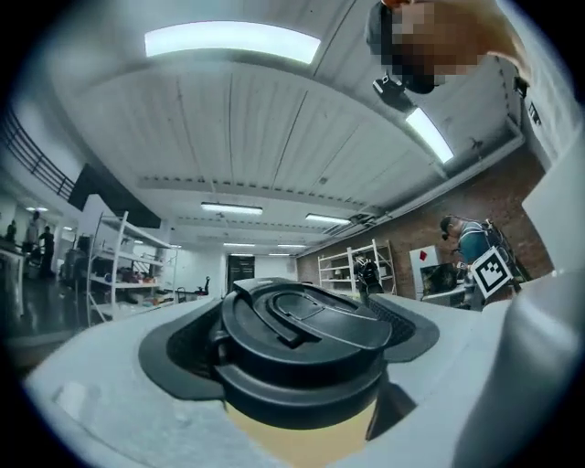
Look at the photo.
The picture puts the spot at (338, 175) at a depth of 2.22 metres.
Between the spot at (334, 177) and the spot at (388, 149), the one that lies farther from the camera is the spot at (334, 177).
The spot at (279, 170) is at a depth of 2.06 metres.
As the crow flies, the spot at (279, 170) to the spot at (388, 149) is 1.68 metres.
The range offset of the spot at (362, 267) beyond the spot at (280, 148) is 0.76 metres.
